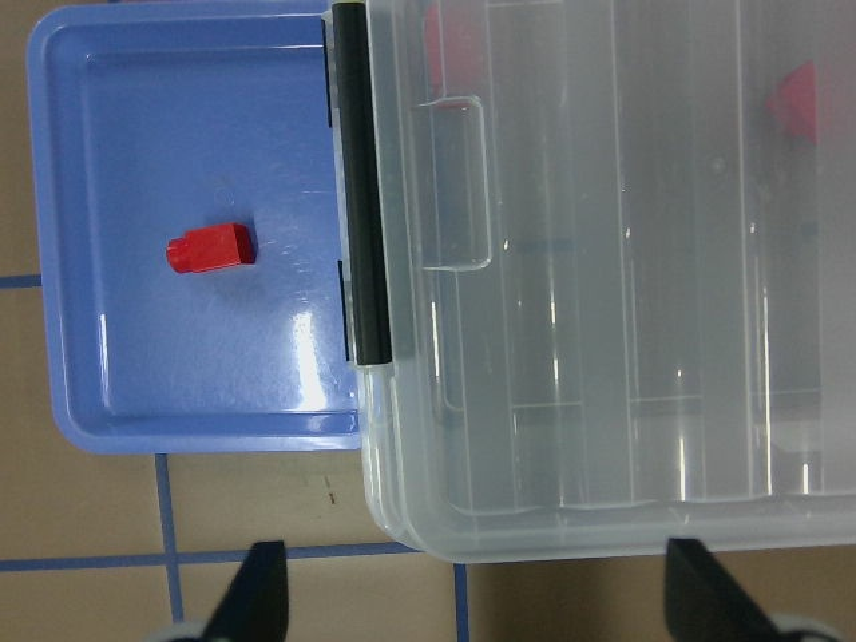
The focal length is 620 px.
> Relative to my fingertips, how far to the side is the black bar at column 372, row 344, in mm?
left: 42 mm
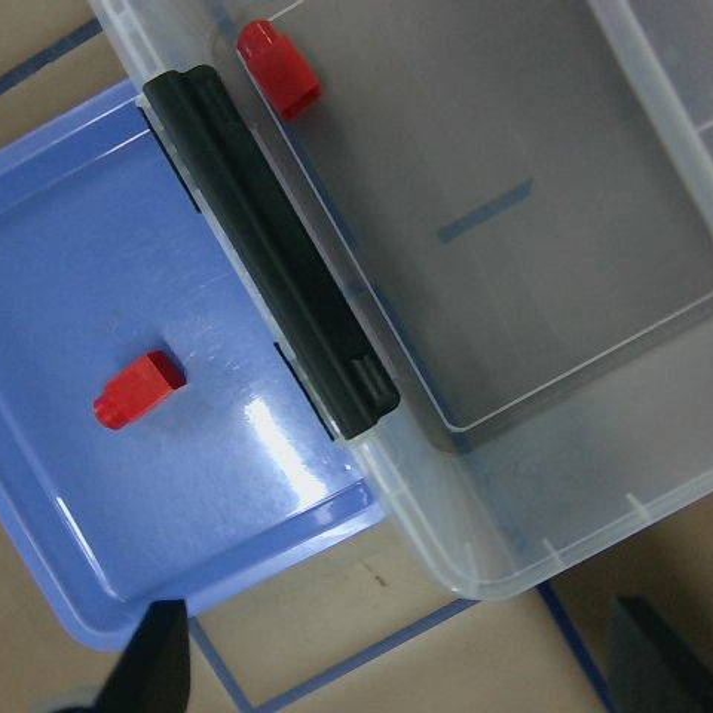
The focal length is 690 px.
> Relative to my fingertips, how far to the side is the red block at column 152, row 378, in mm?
left: 143 mm
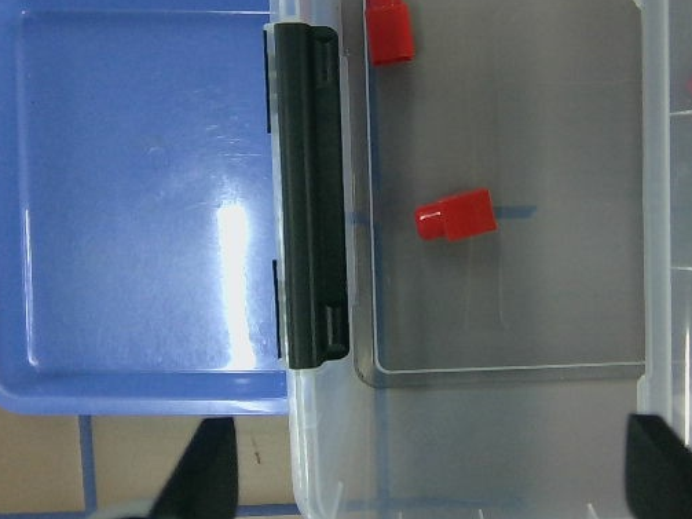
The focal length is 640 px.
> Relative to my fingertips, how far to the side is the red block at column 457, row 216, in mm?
right: 40 mm
